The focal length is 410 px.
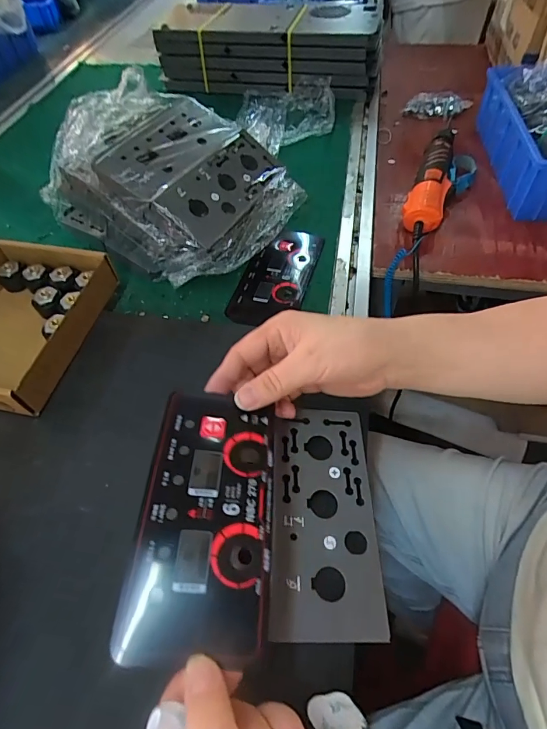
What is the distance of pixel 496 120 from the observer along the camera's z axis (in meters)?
0.661

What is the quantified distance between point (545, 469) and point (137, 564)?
478 mm

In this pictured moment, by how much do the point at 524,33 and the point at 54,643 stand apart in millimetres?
1049

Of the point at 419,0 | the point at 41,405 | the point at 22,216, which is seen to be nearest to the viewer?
the point at 41,405

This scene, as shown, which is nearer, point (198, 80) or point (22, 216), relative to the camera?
point (22, 216)

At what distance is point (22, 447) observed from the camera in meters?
0.345

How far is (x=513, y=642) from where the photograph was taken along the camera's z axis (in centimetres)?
32.4

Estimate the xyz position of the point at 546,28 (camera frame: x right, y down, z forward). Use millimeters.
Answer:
(449, -554, 675)

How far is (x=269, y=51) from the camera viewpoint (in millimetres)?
676

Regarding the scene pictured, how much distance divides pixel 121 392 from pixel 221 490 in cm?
18.3

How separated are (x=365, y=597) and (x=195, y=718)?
0.127 metres

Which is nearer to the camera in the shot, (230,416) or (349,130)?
(230,416)

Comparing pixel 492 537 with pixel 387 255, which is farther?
pixel 387 255

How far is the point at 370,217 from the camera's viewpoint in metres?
0.523

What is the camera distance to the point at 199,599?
20.1cm

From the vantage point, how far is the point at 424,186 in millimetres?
531

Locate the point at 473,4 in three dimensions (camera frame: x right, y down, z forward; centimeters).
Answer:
(51.5, -92.5, 105.4)

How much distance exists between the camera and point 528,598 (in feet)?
1.080

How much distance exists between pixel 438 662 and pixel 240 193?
64.6 cm

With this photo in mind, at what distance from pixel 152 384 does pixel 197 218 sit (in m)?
0.170

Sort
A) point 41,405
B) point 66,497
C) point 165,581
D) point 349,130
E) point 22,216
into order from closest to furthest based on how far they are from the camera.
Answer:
1. point 165,581
2. point 66,497
3. point 41,405
4. point 22,216
5. point 349,130

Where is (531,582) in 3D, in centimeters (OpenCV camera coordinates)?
(20.9, 17.7, 33.2)

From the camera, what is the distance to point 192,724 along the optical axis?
169 mm
